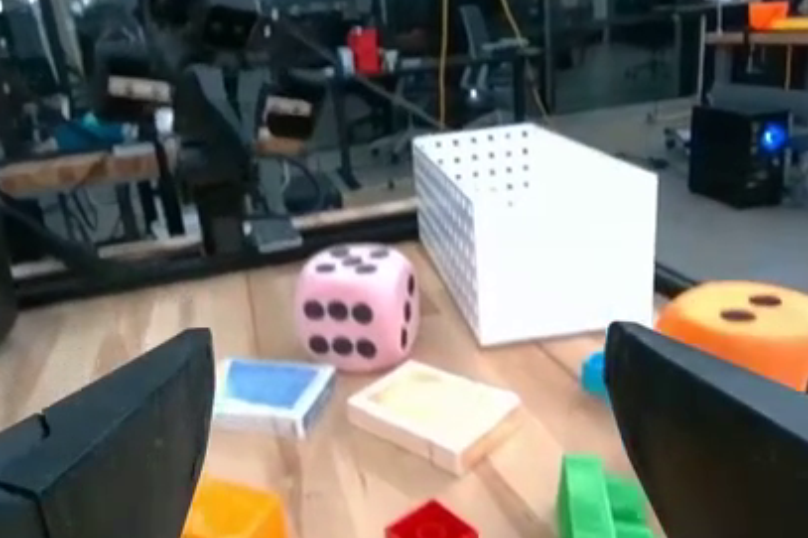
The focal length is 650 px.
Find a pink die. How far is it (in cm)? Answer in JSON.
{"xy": [356, 284], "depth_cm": 46.9}
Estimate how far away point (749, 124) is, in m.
3.028
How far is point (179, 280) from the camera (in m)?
0.731
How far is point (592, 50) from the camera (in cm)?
474.3
